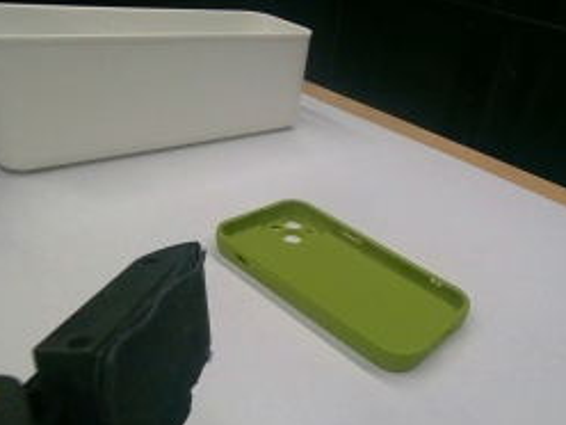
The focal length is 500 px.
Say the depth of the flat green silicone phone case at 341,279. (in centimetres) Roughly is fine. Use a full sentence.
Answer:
The camera is separated from the flat green silicone phone case at 341,279 by 30 cm.
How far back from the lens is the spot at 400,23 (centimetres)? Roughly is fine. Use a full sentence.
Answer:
Looking through the camera, the spot at 400,23 is about 155 cm away.
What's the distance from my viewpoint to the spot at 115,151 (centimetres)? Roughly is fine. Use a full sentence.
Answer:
Looking through the camera, the spot at 115,151 is about 41 cm away.
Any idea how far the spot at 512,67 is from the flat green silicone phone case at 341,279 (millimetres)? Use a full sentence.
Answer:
A string stretched from the spot at 512,67 to the flat green silicone phone case at 341,279 would measure 1484 mm.
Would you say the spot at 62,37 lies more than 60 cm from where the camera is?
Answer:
No
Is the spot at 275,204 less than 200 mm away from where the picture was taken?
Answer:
No
